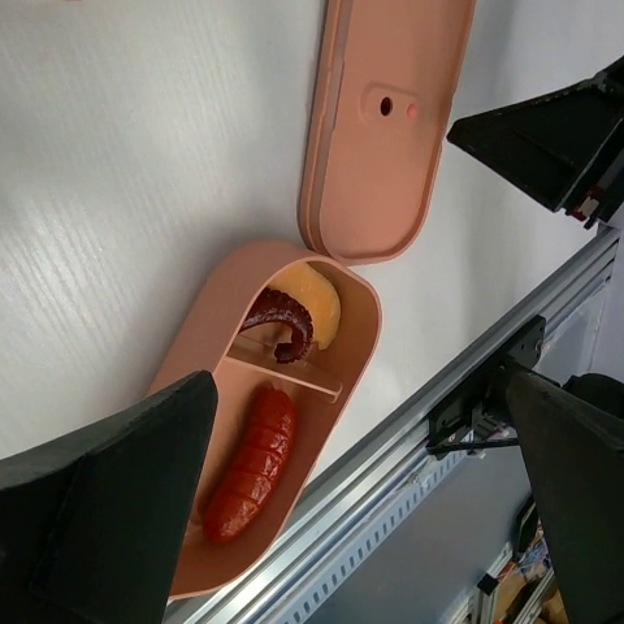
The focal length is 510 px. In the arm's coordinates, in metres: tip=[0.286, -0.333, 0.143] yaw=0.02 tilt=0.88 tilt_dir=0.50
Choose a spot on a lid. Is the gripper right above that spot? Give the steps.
Lid: pixel (393, 52)
Spot straight below the gripper: (157, 262)
Offset right in the picture ~ 0.142 m
Offset up in the picture ~ 0.083 m
Picture right, in the arm's axes = (cos(yaw), sin(yaw)) = (cos(0.02), sin(0.02)) = (1.000, 0.020)
Picture up, in the arm's axes = (-sin(yaw), cos(yaw)) = (-0.020, 1.000)
Move = offset right * picture right + offset up * picture up = 0.142 * (1.000, 0.020) + 0.083 * (-0.020, 1.000) = (0.140, 0.086) m
Target = tip + move = (0.286, -0.333) + (0.140, 0.086) = (0.426, -0.247) m
Distance to move = sqrt(0.140**2 + 0.086**2) = 0.164 m
Lined up (within 0.02 m)? 0.164 >= 0.02, so no
